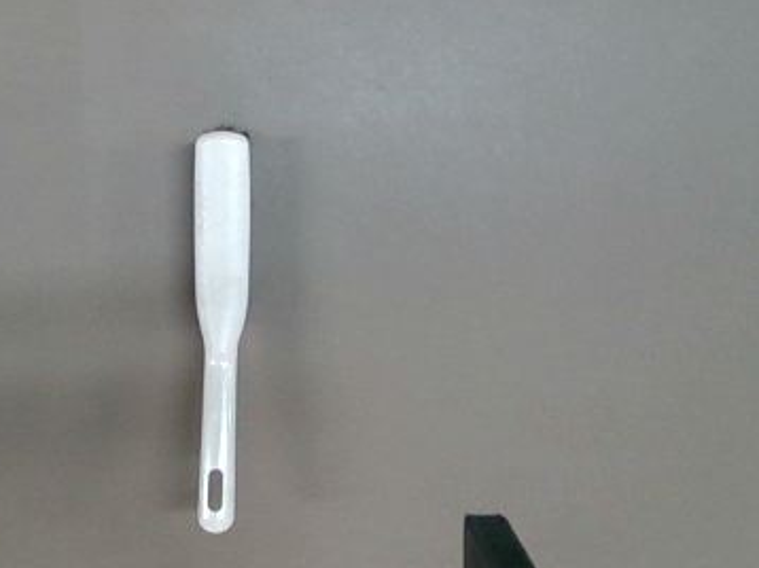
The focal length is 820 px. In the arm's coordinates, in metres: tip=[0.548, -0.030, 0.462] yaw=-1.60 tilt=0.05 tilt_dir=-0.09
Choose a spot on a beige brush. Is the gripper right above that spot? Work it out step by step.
Beige brush: at (221, 293)
Spot straight below the gripper: (255, 269)
Gap right in the image: about -0.024 m
Gap up in the image: about -0.012 m
Image right, in the arm's axes = (cos(yaw), sin(yaw)) = (cos(-1.60), sin(-1.60)) = (-0.029, -1.000)
Image up, in the arm's axes = (-sin(yaw), cos(yaw)) = (1.000, -0.029)
Move = gap right * image right + gap up * image up = -0.024 * (-0.029, -1.000) + (-0.012) * (1.000, -0.029) = (-0.011, 0.024) m
New position = tip + move = (0.548, -0.030) + (-0.011, 0.024) = (0.537, -0.006) m
Distance to move = sqrt((-0.011)^2 + 0.024^2) = 0.026 m
Lined up (within 0.02 m)? 0.026 >= 0.02, so no
